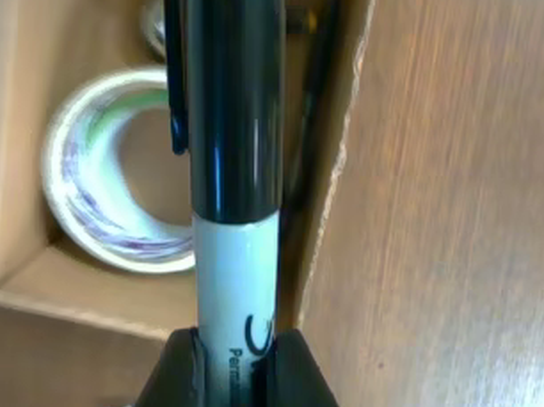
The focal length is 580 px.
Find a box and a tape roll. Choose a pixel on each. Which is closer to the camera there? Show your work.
Box: pixel (15, 47), depth ≈ 22.6 cm
Tape roll: pixel (77, 191), depth ≈ 26.6 cm
Depths: 22.6 < 26.6
Closer: box
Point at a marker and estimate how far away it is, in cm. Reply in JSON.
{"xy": [223, 66], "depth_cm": 7.2}
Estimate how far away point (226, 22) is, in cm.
7.1
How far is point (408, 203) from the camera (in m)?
0.319
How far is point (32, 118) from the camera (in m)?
0.254
